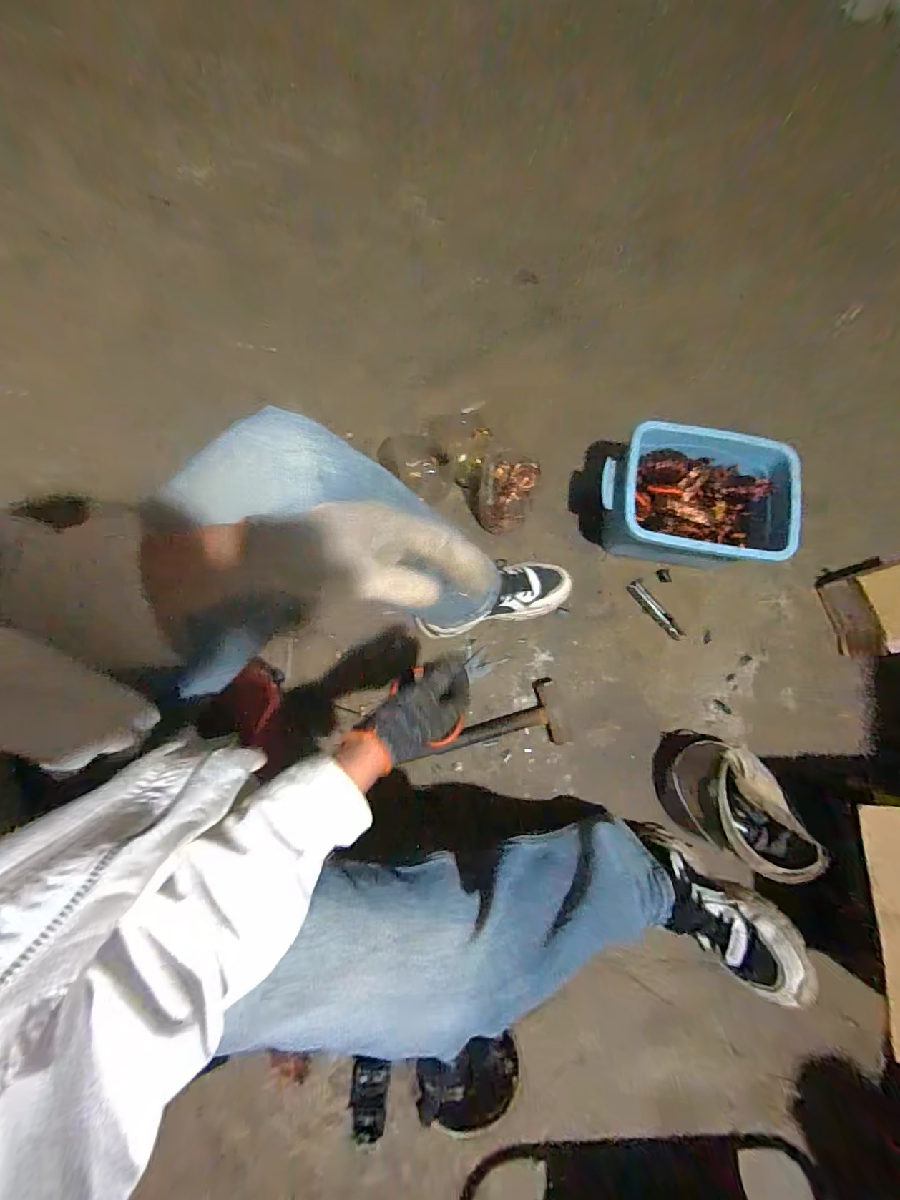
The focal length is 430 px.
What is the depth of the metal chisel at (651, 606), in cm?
77.3
